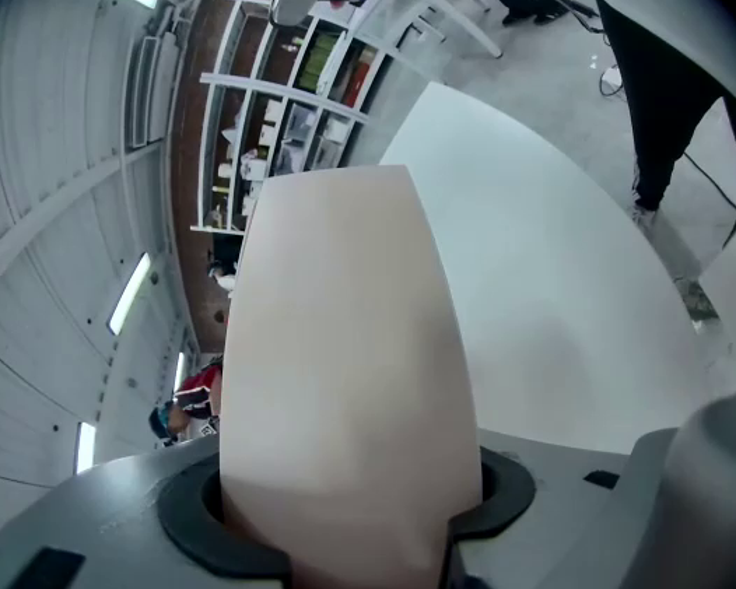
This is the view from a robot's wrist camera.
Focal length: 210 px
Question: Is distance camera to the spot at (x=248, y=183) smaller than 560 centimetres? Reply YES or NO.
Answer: YES

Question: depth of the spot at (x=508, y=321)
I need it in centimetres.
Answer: 27

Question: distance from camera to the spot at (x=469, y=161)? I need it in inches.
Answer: 11

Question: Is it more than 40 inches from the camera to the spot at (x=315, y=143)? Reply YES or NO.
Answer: YES

